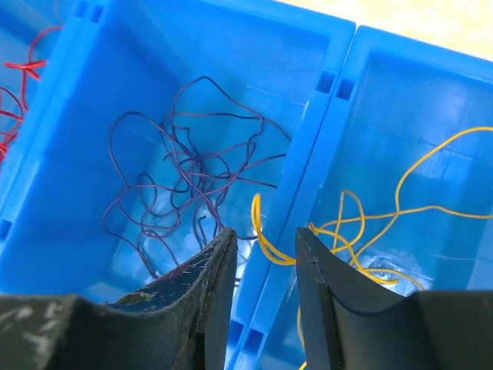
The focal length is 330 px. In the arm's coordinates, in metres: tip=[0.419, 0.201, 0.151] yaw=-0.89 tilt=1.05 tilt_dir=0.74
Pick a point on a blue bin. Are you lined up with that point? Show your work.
Blue bin: pixel (417, 92)
Where the gripper would land, going straight down: (271, 234)
Error right in the image ≈ 0.084 m
Error up in the image ≈ 0.083 m
Image right, in the arm's axes = (cos(yaw), sin(yaw)) = (cos(-0.89), sin(-0.89)) = (0.629, -0.777)
Image up, in the arm's axes = (-sin(yaw), cos(yaw)) = (0.777, 0.629)
Move = error right × image right + error up × image up = 0.084 × (0.629, -0.777) + 0.083 × (0.777, 0.629) = (0.117, -0.013) m
Target = tip + move = (0.419, 0.201) + (0.117, -0.013) = (0.536, 0.188) m
Distance to move = √(0.117² + (-0.013)²) = 0.118 m
Lined up (within 0.02 m)? 0.118 ≥ 0.02, so no
